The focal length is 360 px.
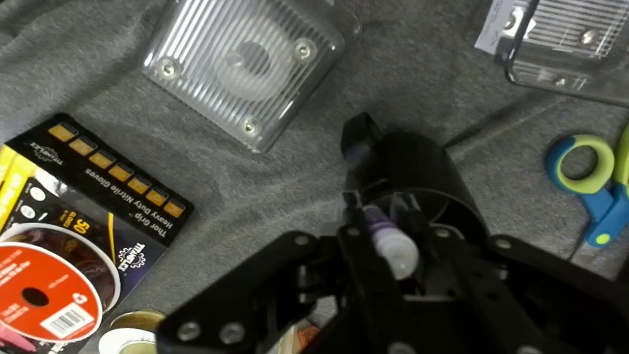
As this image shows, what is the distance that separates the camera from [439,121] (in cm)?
27.4

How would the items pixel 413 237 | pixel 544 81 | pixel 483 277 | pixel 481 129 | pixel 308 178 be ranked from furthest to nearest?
pixel 308 178 > pixel 481 129 > pixel 544 81 > pixel 413 237 > pixel 483 277

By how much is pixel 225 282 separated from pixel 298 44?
5.03 inches

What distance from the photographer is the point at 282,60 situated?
185 mm

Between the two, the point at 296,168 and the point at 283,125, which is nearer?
the point at 283,125

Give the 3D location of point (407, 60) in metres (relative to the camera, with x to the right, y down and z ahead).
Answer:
(0.066, -0.084, 0.253)

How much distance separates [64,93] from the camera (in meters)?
0.283

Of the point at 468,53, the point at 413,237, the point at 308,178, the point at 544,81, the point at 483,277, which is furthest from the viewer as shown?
the point at 308,178

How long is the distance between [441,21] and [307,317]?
31.2 cm

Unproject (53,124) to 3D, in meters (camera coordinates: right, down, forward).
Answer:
(-0.203, -0.043, 0.282)

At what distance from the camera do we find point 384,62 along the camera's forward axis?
25.6 cm

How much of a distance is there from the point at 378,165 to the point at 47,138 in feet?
0.815

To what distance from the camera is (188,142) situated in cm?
29.7

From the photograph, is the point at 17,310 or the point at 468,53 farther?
the point at 17,310

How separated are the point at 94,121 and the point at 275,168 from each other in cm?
15.2

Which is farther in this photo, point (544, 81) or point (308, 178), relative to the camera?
point (308, 178)

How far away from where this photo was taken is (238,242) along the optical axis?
1.138 ft

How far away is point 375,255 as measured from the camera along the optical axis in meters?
0.106

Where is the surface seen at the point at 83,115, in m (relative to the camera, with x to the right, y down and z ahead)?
(-0.186, -0.051, 0.293)

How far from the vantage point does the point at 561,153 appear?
268 millimetres

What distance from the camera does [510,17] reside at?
0.630ft

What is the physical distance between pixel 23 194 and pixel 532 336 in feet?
1.049
